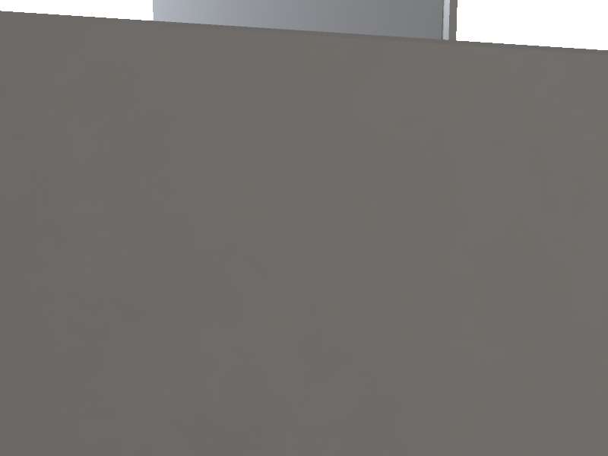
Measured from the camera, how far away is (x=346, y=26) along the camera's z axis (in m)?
1.488

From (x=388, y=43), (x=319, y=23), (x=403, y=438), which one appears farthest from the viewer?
(x=319, y=23)

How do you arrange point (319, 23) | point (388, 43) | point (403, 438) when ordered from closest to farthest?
point (388, 43) → point (403, 438) → point (319, 23)

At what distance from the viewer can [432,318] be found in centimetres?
137.8

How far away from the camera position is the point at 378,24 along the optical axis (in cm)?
144.3

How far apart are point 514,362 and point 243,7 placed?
1.631 feet

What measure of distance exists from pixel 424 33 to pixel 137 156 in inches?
10.71

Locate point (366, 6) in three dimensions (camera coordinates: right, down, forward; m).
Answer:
(0.056, -0.197, 1.455)

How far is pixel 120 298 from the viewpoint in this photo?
1.474 m

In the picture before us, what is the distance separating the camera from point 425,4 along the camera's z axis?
1.378 meters

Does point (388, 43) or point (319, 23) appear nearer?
point (388, 43)

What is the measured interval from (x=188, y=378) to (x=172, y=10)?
485 millimetres

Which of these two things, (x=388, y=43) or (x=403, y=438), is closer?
(x=388, y=43)

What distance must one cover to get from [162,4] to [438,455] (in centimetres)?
64.9

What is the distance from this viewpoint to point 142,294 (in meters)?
1.465

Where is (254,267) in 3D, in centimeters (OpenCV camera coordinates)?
(-4.3, 3.5, 142.0)

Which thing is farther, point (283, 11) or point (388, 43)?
point (283, 11)

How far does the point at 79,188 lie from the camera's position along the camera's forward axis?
1457 millimetres

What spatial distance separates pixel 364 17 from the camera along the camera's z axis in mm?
1460

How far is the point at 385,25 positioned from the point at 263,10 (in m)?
0.214

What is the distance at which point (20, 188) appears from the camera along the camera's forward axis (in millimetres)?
1478

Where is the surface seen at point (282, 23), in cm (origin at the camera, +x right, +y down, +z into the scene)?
(-2.1, -19.9, 158.4)

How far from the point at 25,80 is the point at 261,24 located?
0.911 ft
